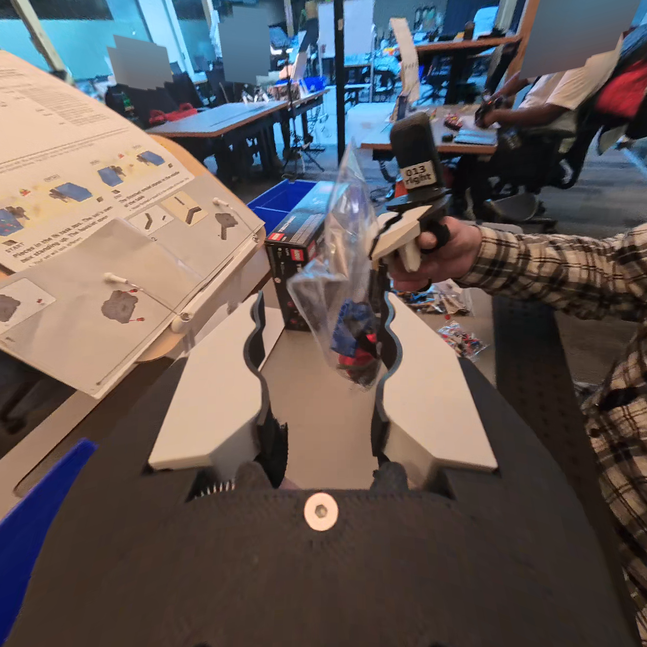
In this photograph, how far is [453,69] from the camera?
85.09 inches

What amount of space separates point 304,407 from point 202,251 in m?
0.281

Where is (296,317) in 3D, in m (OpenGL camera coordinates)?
(-0.053, 0.012, -0.520)

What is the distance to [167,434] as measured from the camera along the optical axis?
66 millimetres

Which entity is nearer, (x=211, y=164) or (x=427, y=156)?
(x=427, y=156)

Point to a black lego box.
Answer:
(297,266)

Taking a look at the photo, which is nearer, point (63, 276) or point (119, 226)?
point (63, 276)

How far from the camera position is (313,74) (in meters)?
4.274

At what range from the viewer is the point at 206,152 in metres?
2.280

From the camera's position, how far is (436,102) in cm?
306.2

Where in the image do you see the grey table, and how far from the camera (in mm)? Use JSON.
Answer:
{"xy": [315, 420], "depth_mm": 415}

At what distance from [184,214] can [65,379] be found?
26.3 centimetres

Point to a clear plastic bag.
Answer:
(344, 280)

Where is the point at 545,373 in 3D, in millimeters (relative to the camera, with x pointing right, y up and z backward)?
(341, -77, -417)

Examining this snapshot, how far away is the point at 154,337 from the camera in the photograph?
31.5 centimetres

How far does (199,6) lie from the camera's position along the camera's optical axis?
4902 millimetres

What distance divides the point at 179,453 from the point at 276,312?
530mm

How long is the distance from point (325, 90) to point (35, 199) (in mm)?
4131

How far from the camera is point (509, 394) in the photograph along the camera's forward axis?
1.312ft

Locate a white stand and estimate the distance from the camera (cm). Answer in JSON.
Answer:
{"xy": [115, 278], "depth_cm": 30.6}
